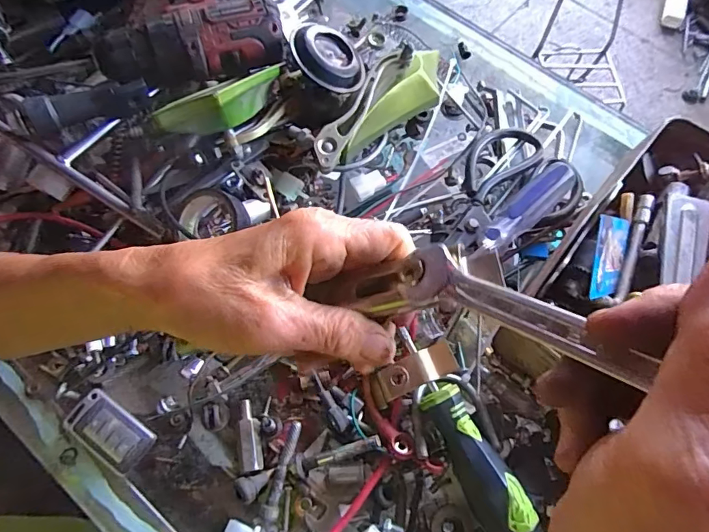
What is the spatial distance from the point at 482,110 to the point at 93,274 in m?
0.367

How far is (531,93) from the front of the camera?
1.519 ft

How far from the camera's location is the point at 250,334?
0.192 meters

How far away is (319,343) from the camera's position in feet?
0.663

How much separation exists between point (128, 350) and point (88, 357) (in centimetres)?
2.8

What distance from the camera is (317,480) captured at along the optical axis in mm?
317

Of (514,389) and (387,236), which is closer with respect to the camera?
(387,236)

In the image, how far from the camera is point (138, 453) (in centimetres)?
31.6

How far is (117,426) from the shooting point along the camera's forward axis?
1.050 ft

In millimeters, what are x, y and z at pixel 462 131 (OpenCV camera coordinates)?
(102, -127, 437)

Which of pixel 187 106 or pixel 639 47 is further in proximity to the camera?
pixel 639 47

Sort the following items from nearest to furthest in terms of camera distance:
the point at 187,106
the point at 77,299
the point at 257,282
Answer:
the point at 257,282 < the point at 77,299 < the point at 187,106

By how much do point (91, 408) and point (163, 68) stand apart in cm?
26.2

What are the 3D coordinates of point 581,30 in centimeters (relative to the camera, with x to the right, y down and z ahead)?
(94.1, -97.9, 193.1)

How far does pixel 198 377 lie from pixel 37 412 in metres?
0.118

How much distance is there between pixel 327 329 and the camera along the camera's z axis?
7.93 inches

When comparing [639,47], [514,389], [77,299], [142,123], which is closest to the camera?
[77,299]

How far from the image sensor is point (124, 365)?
1.113ft

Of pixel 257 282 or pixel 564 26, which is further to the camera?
pixel 564 26

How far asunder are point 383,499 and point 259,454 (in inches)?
3.45

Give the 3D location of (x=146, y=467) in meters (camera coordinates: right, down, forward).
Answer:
(-0.143, 0.139, 0.320)

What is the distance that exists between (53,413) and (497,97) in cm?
45.8

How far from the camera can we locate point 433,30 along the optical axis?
491 millimetres
